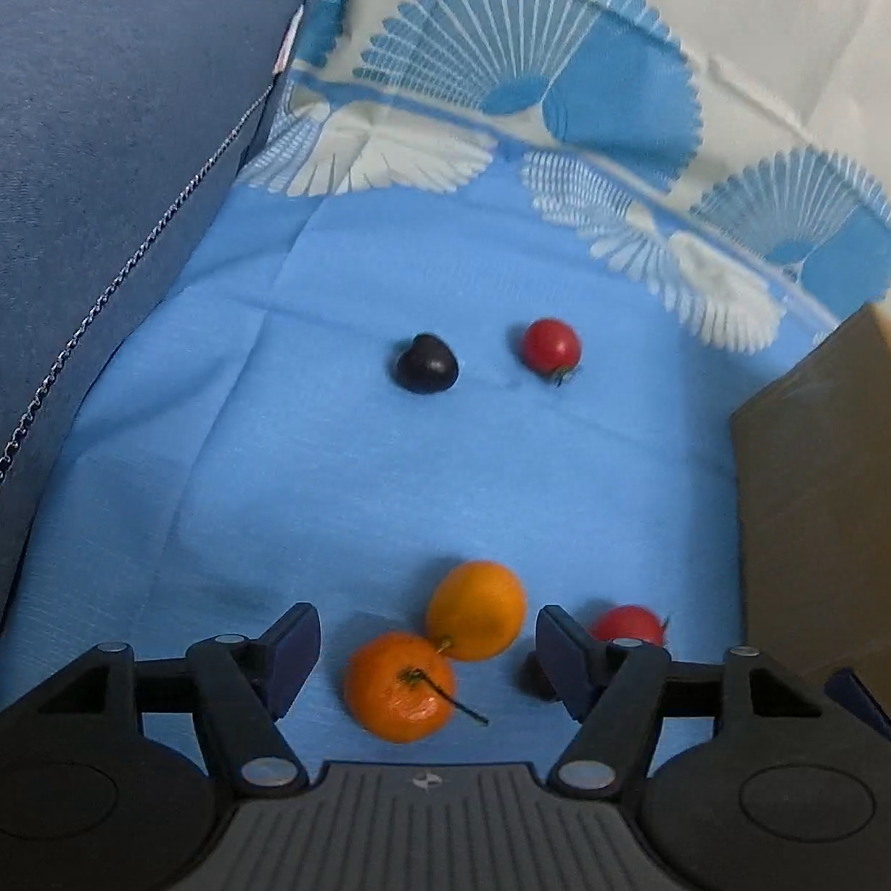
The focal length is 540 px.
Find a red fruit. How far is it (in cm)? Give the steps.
Position in the image: (553, 348)
Edge pixels: (524, 335), (579, 362)
Span in pixels = √((579 - 524)² + (362 - 335)²) = 61 px
Actual span ≈ 3.3 cm
Depth = focal length · actual span / span in pixels = 540 · 3.3 / 61 = 29.2 cm
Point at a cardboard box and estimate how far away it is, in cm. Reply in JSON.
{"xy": [883, 522], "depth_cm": 19.1}
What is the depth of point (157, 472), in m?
0.20
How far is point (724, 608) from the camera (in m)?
0.27
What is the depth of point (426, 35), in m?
0.29
